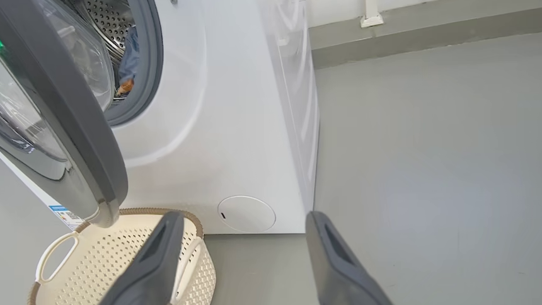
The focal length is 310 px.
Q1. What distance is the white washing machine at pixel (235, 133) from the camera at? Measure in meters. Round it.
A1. 0.43 meters

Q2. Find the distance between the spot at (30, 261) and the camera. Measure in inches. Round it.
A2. 27 inches

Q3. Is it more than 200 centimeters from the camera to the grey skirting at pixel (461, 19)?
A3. No

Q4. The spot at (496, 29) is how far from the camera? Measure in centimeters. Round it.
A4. 100 centimeters

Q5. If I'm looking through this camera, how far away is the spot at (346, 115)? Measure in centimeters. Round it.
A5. 86 centimeters

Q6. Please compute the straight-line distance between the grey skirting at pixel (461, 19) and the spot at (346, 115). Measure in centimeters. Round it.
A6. 49 centimeters

